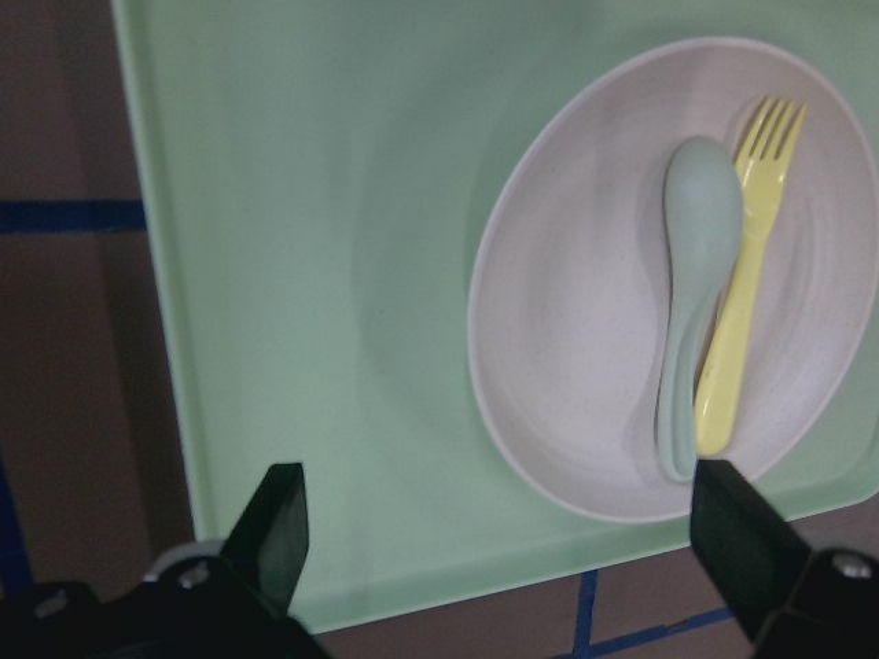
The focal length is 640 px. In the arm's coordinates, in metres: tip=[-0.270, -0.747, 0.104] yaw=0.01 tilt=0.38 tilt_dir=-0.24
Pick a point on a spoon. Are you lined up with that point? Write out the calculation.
Spoon: pixel (703, 191)
Where the gripper would land: (389, 353)
Offset right in the picture ≈ 0.134 m
Offset up in the picture ≈ 0.058 m
Picture right, in the arm's axes = (cos(yaw), sin(yaw)) = (cos(0.01), sin(0.01)) = (1.000, 0.010)
Picture up, in the arm's axes = (-sin(yaw), cos(yaw)) = (-0.010, 1.000)
Move = offset right × picture right + offset up × picture up = 0.134 × (1.000, 0.010) + 0.058 × (-0.010, 1.000) = (0.133, 0.059) m
New position = tip + move = (-0.270, -0.747) + (0.133, 0.059) = (-0.137, -0.688) m
Length of the move = √(0.133² + 0.059²) = 0.145 m
Lined up (within 0.02 m)? 0.145 ≥ 0.02, so no
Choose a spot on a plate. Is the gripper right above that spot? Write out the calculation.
Plate: pixel (569, 287)
Where the gripper would land: (389, 353)
Offset right in the picture ≈ 0.079 m
Offset up in the picture ≈ 0.019 m
Picture right, in the arm's axes = (cos(yaw), sin(yaw)) = (cos(0.01), sin(0.01)) = (1.000, 0.010)
Picture up, in the arm's axes = (-sin(yaw), cos(yaw)) = (-0.010, 1.000)
Move = offset right × picture right + offset up × picture up = 0.079 × (1.000, 0.010) + 0.019 × (-0.010, 1.000) = (0.079, 0.020) m
New position = tip + move = (-0.270, -0.747) + (0.079, 0.020) = (-0.191, -0.727) m
Length of the move = √(0.079² + 0.020²) = 0.081 m
Lined up (within 0.02 m)? 0.081 ≥ 0.02, so no
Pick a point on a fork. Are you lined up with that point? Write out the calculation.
Fork: pixel (767, 147)
Where the gripper would land: (389, 353)
Offset right in the picture ≈ 0.166 m
Offset up in the picture ≈ 0.074 m
Picture right, in the arm's axes = (cos(yaw), sin(yaw)) = (cos(0.01), sin(0.01)) = (1.000, 0.010)
Picture up, in the arm's axes = (-sin(yaw), cos(yaw)) = (-0.010, 1.000)
Move = offset right × picture right + offset up × picture up = 0.166 × (1.000, 0.010) + 0.074 × (-0.010, 1.000) = (0.165, 0.076) m
New position = tip + move = (-0.270, -0.747) + (0.165, 0.076) = (-0.105, -0.671) m
Length of the move = √(0.165² + 0.076²) = 0.182 m
Lined up (within 0.02 m)? 0.182 ≥ 0.02, so no
